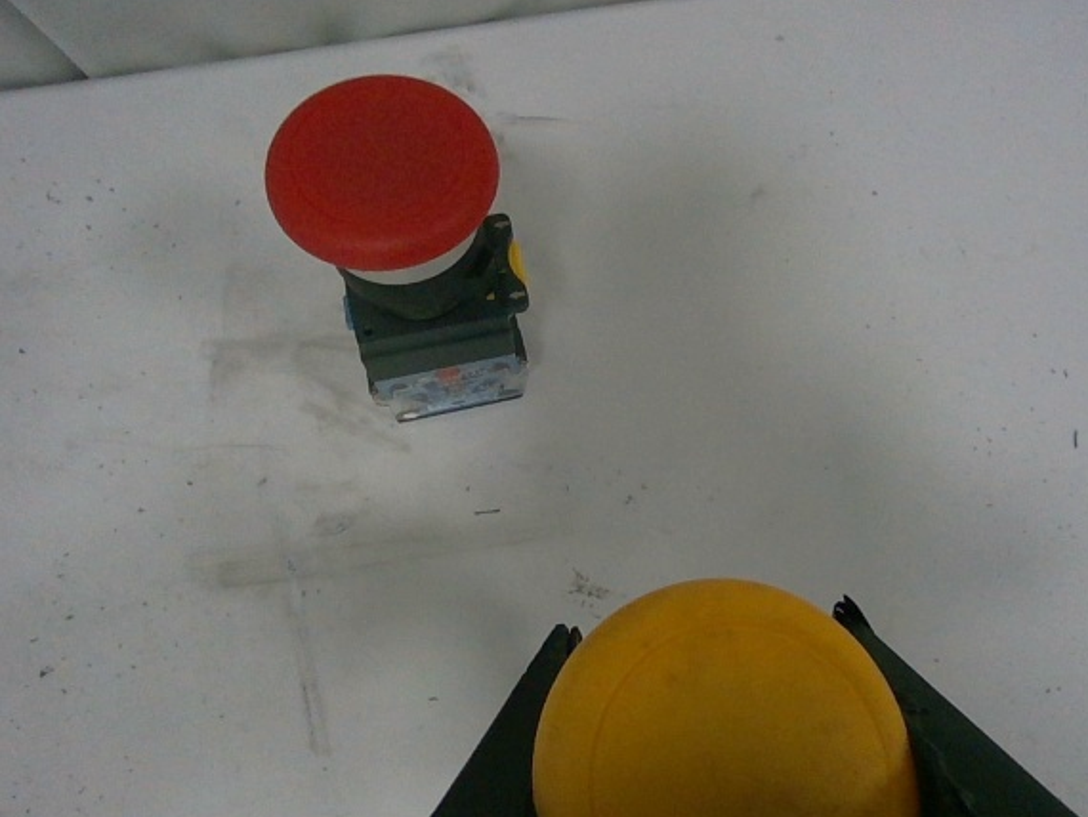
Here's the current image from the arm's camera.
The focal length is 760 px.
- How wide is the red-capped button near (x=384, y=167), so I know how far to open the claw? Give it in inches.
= 1.5
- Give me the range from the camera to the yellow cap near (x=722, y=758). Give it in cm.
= 6.8
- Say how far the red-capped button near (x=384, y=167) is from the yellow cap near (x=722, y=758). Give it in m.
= 0.108
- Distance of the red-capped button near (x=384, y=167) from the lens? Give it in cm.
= 12.7
